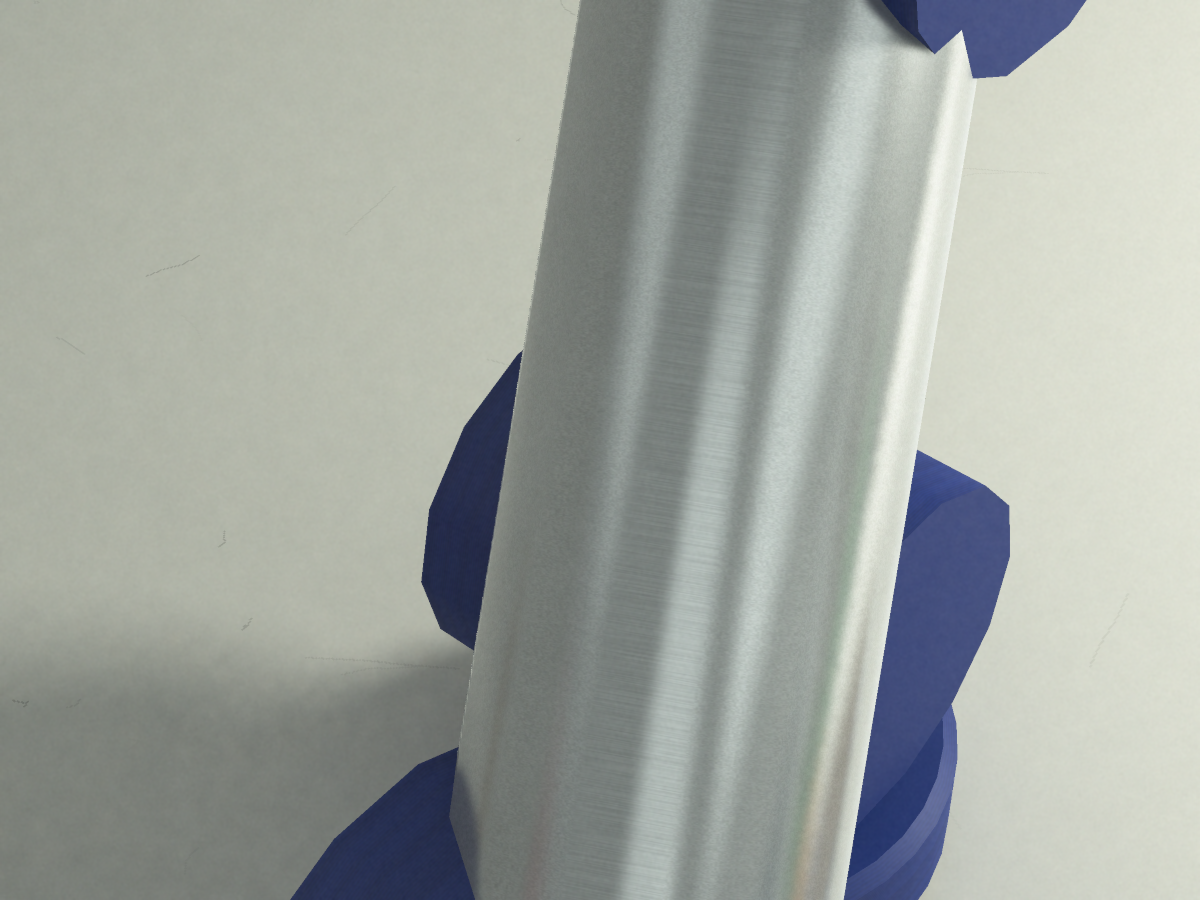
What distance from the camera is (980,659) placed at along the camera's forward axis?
2.072 feet

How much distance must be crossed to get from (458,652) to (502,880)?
10.25 inches

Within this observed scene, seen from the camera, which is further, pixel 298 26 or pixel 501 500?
pixel 298 26

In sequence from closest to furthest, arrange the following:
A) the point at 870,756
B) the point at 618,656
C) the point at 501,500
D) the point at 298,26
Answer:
the point at 618,656, the point at 501,500, the point at 870,756, the point at 298,26

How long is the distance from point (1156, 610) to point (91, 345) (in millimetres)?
356

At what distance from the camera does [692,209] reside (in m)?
0.371

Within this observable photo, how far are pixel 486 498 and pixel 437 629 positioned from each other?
0.457 feet

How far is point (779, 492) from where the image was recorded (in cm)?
37.1

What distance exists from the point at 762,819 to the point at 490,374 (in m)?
0.366

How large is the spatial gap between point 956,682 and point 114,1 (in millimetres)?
505

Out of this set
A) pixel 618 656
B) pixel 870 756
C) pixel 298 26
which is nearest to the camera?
pixel 618 656

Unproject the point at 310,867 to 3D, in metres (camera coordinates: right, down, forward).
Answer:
(-0.077, 0.111, 0.584)

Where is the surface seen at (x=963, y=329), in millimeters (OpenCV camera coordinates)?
(122, -40, 735)

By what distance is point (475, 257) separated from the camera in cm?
76.7

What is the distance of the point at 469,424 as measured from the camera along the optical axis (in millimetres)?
516

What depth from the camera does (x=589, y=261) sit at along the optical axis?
0.380 m

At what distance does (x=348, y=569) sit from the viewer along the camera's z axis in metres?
0.662

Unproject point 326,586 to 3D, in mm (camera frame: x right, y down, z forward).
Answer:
(-82, 41, 657)

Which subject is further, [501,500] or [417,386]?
[417,386]

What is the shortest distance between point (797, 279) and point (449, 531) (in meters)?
0.170

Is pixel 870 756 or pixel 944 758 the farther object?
pixel 944 758

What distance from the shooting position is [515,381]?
1.697 ft

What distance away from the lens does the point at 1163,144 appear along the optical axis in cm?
80.7
